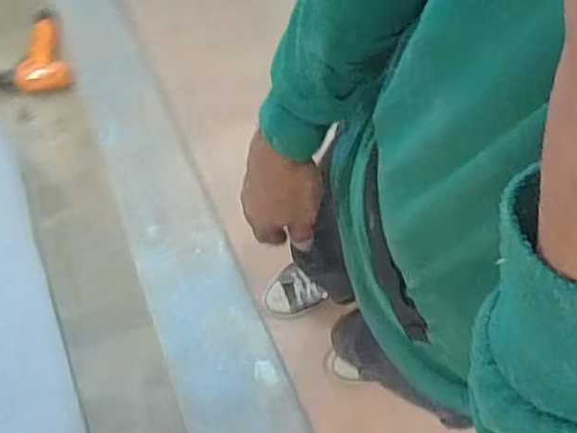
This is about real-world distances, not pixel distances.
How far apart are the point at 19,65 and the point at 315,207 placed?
126.5 cm

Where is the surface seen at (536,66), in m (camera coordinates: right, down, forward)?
(0.092, -0.056, 0.236)

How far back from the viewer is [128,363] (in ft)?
4.868

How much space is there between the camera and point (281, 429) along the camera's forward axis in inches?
55.96

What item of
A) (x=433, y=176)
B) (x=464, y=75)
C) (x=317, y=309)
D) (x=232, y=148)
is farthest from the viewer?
(x=232, y=148)

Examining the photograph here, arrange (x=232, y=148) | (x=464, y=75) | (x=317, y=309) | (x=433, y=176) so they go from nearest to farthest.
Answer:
1. (x=464, y=75)
2. (x=433, y=176)
3. (x=317, y=309)
4. (x=232, y=148)

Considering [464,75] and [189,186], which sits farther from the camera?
[189,186]

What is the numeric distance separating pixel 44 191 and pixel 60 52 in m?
0.342

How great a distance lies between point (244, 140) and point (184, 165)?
15.7cm

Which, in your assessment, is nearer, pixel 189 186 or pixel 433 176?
pixel 433 176

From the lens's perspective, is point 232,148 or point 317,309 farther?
point 232,148

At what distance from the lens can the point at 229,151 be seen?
1558 millimetres

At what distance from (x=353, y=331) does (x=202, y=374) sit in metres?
0.690

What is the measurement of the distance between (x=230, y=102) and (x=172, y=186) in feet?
0.818

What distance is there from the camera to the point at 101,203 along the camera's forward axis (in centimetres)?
156.0

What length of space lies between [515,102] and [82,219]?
144.6cm

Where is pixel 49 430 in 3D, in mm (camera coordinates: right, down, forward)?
(-416, 371, 1134)

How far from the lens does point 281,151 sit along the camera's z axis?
21.32 inches

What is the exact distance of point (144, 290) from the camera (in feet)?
4.954

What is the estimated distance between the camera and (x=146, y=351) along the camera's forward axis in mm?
1506

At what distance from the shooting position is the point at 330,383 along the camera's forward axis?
4.684 ft

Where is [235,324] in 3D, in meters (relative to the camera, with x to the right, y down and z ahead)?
(-0.122, 0.248, 1.493)

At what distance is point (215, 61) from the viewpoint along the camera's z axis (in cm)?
157.4
